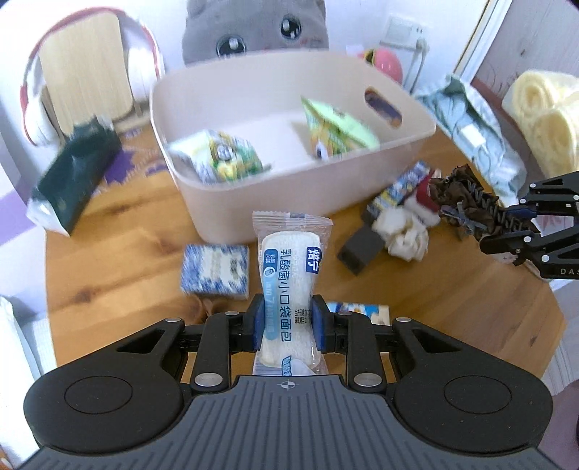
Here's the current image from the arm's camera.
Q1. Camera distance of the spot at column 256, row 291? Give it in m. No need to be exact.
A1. 0.28

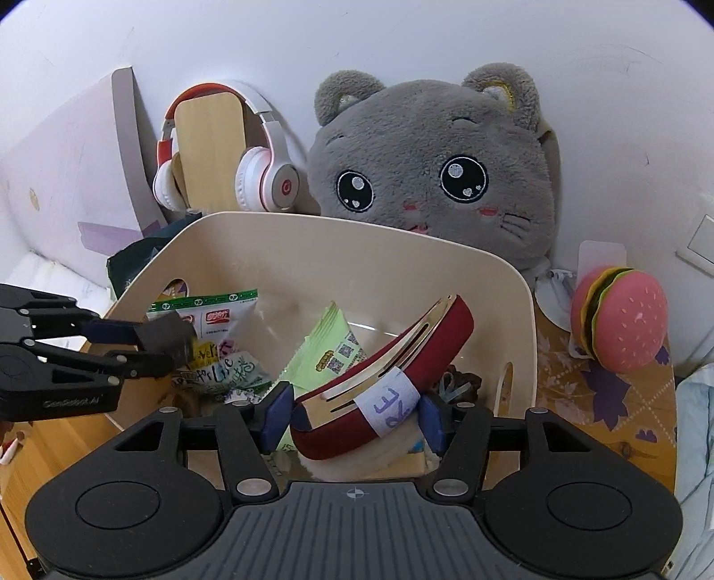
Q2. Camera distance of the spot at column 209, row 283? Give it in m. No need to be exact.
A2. 0.31

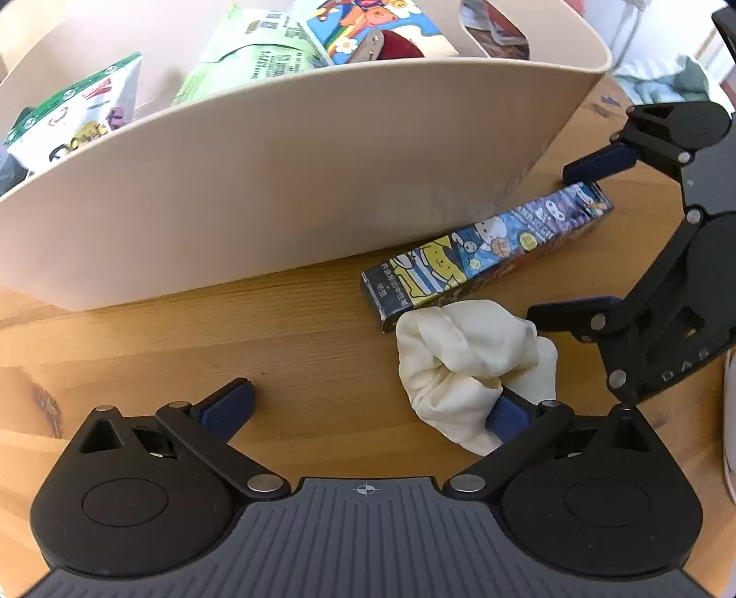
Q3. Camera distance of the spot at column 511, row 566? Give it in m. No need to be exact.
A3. 0.04

